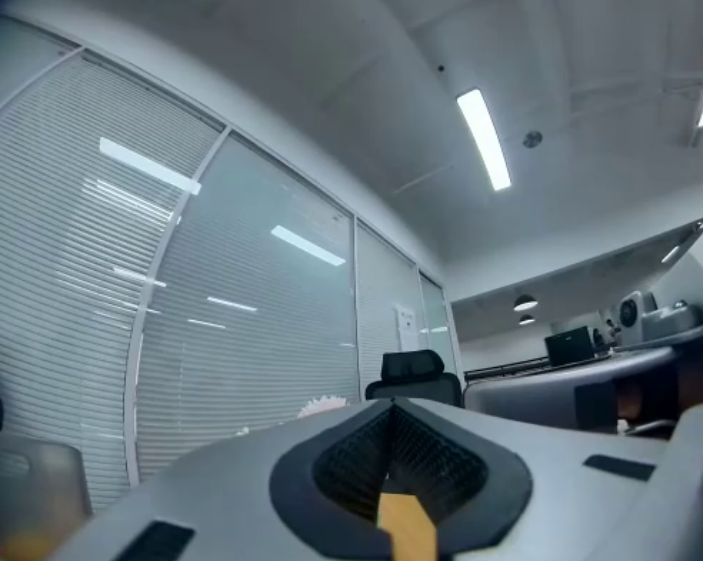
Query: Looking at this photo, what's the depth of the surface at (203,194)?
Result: 2.9 ft
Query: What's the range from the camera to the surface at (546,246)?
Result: 7.6 ft
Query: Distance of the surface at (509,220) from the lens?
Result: 9.2 ft
